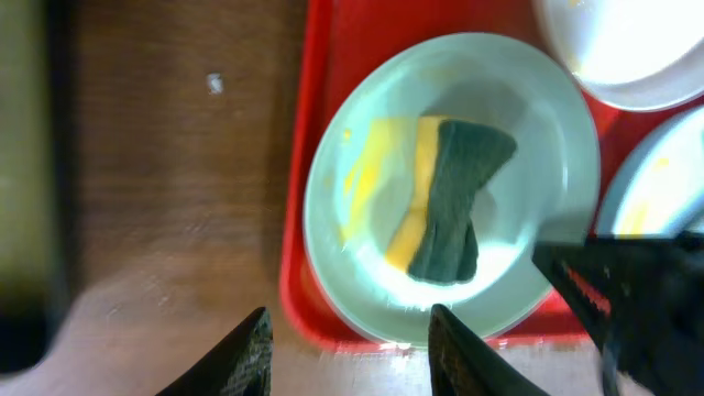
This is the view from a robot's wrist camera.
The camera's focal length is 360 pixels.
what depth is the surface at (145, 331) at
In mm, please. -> 202 millimetres
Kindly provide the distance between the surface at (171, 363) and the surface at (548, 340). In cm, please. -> 26.7 centimetres
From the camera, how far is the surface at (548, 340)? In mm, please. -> 274 millimetres
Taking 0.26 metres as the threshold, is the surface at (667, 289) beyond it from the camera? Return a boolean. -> false
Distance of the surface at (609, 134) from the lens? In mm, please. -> 244 millimetres
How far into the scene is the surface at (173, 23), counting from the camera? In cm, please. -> 16.9 centimetres
